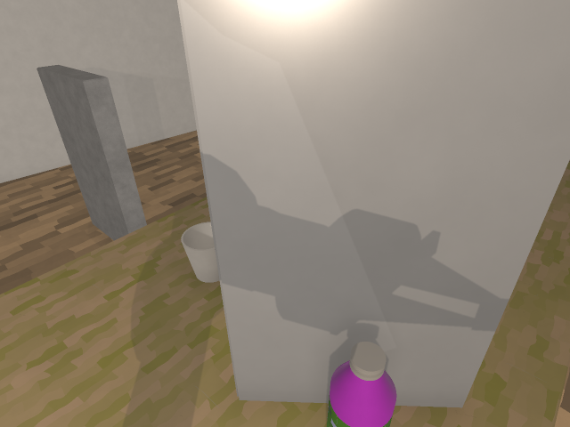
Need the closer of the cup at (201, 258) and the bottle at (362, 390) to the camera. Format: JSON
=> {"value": "bottle"}
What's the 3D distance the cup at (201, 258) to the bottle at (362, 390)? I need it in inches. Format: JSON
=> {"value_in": 13.6}
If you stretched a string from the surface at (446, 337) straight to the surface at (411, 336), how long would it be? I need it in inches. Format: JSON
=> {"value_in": 1.4}
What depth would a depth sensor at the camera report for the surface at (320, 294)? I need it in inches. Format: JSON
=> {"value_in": 13.3}
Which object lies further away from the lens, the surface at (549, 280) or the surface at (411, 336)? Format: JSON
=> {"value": "surface at (549, 280)"}
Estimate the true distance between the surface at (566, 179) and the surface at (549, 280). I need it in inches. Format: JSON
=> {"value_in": 18.4}
